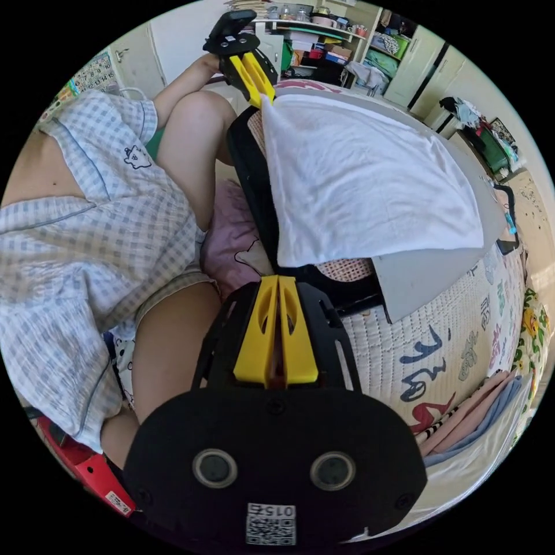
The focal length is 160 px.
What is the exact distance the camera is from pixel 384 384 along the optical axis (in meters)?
0.173

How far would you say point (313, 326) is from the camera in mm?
79

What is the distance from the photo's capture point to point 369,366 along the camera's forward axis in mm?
180

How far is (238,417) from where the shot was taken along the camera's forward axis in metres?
0.040

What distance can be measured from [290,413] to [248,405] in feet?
0.046

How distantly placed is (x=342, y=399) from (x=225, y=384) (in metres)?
0.044

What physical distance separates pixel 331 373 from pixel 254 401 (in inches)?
1.29

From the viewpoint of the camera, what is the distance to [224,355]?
0.216ft

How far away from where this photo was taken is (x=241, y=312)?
0.285 feet

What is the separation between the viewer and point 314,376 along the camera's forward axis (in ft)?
0.190

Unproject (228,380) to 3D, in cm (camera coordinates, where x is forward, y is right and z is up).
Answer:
(5.7, -2.0, -4.0)

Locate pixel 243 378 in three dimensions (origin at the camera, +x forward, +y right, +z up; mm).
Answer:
(59, -14, -40)

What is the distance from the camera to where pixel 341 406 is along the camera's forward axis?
4.3cm

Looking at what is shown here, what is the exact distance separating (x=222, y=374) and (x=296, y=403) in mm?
32

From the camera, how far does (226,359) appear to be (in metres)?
0.064

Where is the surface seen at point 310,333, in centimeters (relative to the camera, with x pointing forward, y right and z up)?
(7.6, 1.6, -2.6)

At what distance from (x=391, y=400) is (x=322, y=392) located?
0.243 m
